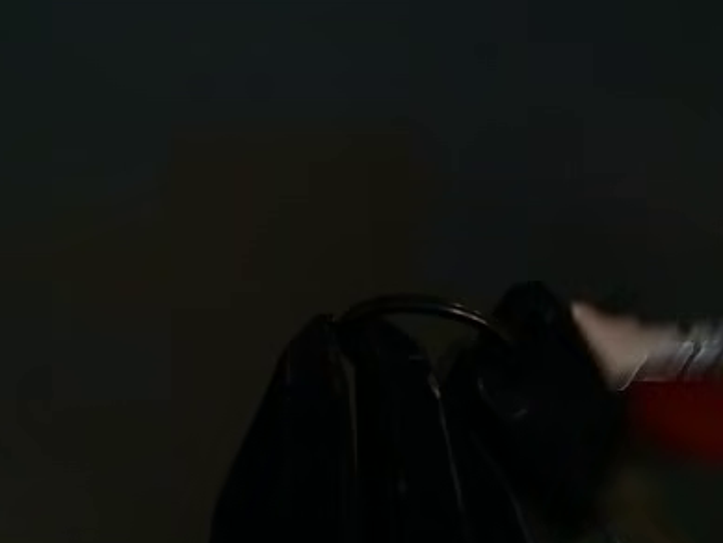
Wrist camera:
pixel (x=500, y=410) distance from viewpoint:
4 inches
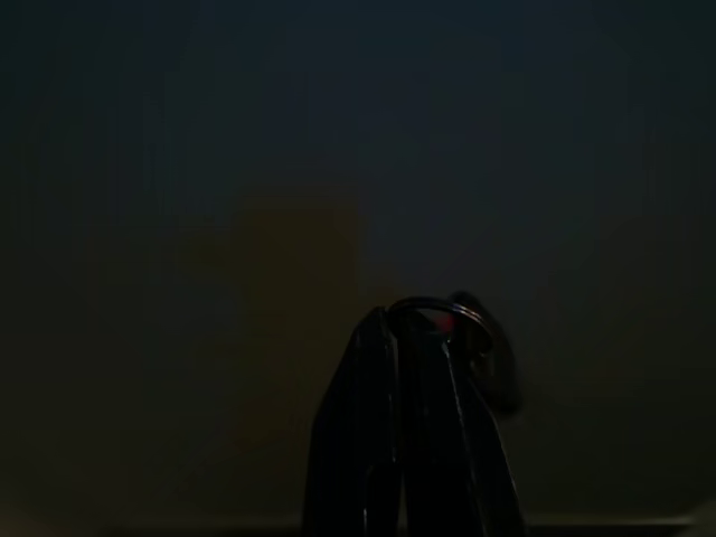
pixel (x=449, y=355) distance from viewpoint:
3 inches
